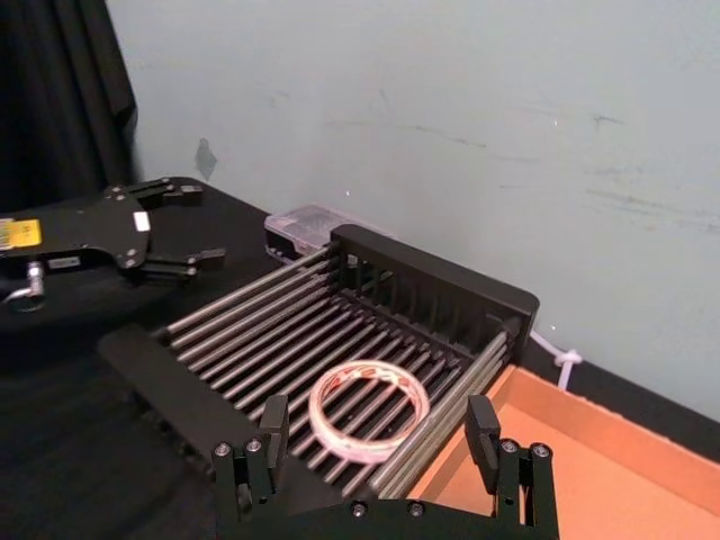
What's the depth to the surface at (x=412, y=123)? No need to be exact. Tell me briefly.
Answer:
Maybe 477 millimetres.
What depth does the camera see the surface at (x=335, y=29) at? No need to be exact. Tell me briefly.
Answer:
Depth: 500 millimetres.
Determine whether the surface at (x=250, y=135) or the surface at (x=384, y=227) is closer to the camera. Tell me briefly.
Answer:
I'd say the surface at (x=384, y=227).
By how much does the camera's distance to the surface at (x=297, y=143) exceed its distance to the surface at (x=656, y=59)? No need to be exact. Tell me briefly.
Answer:
About 291 millimetres.
Please tell me the depth of the surface at (x=443, y=383) as seen from the camera. No need to be exact. Tell me briefly.
Answer:
Roughly 378 millimetres.
I want to know how far the surface at (x=656, y=59) is from the surface at (x=412, y=123). No need to be exact. Tell me briefly.
Answer:
About 225 millimetres apart.
